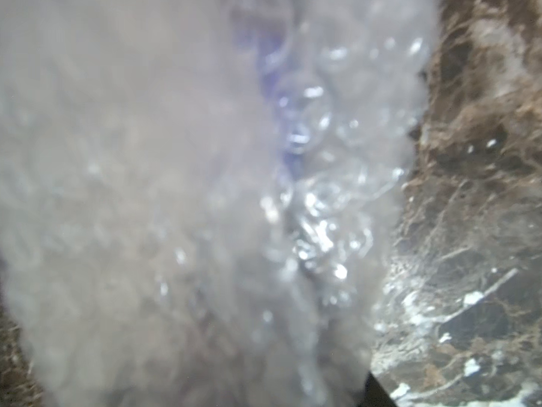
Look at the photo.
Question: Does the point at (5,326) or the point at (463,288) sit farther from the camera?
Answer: the point at (463,288)

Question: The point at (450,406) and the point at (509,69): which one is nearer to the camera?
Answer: the point at (509,69)

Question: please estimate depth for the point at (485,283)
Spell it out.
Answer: five inches

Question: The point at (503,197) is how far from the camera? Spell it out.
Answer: five inches

